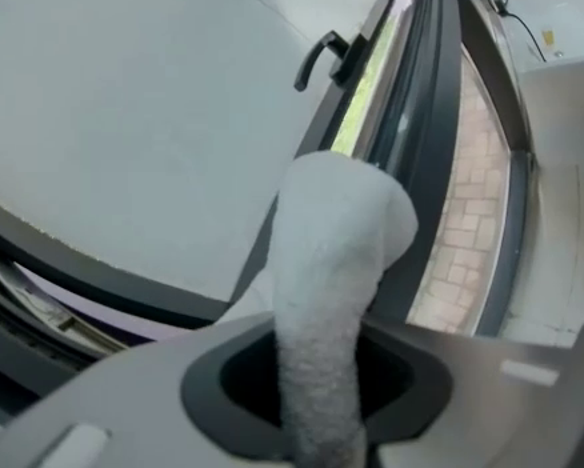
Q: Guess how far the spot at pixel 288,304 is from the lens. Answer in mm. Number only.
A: 87
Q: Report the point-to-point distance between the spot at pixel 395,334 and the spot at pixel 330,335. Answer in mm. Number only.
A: 27
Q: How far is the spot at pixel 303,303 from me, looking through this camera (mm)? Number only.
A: 85
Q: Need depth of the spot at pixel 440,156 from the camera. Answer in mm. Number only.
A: 141
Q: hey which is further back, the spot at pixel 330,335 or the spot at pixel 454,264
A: spot at pixel 454,264
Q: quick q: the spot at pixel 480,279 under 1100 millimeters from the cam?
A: yes
